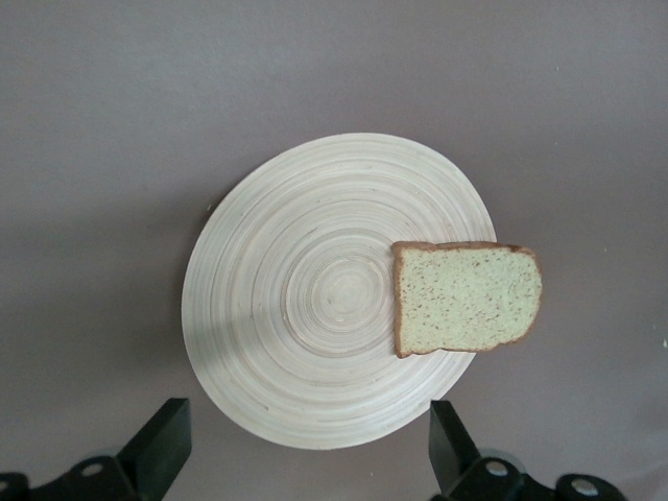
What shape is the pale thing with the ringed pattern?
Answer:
It is round, like a flat disc.
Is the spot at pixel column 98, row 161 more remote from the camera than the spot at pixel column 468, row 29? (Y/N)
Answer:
N.
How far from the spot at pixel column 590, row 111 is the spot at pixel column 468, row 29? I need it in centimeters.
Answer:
Around 18.0 cm.
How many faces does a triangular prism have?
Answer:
Five faces
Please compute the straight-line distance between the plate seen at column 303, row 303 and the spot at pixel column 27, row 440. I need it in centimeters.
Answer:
Around 25.3 cm.
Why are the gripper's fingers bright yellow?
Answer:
They're black, not yellow.
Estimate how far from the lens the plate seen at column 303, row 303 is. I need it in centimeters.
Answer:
Around 37.0 cm.
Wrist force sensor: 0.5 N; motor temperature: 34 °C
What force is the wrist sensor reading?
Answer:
0.5 N
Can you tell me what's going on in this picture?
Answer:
A slice of bread rests partly over the edge of a round, pale plate on a grey-brown surface, with two black gripper fingers at the bottom.
